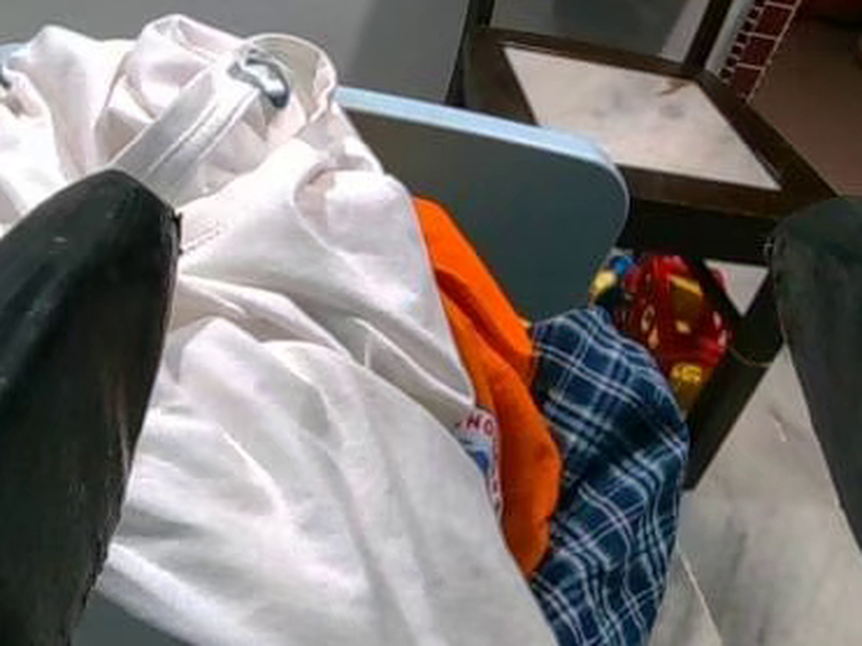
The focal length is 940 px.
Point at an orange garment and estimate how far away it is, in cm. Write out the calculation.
Location: (491, 340)
Opposite edges: (462, 233), (547, 550)
Size in the image = √((547 - 462)² + (550 - 233)²) = 328 px
Actual size ≈ 14.6 cm
Depth = focal length · actual size / size in the image = 940 · 14.6 / 328 = 41.8 cm
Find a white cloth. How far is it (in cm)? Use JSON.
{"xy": [312, 542], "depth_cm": 22.4}
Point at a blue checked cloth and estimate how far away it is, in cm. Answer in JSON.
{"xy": [600, 391], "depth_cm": 39.0}
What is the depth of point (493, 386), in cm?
37.9
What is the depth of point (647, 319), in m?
1.242
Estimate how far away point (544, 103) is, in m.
1.049
